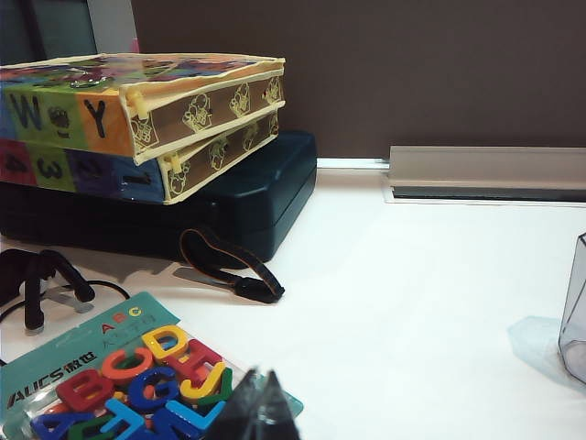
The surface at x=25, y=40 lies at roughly 51 in from the camera.
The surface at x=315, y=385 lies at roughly 12 in from the camera.
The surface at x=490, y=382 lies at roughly 12 in from the camera.
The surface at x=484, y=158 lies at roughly 26 in from the camera.
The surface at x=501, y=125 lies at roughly 27 in from the camera.
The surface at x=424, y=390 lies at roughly 12 in from the camera.
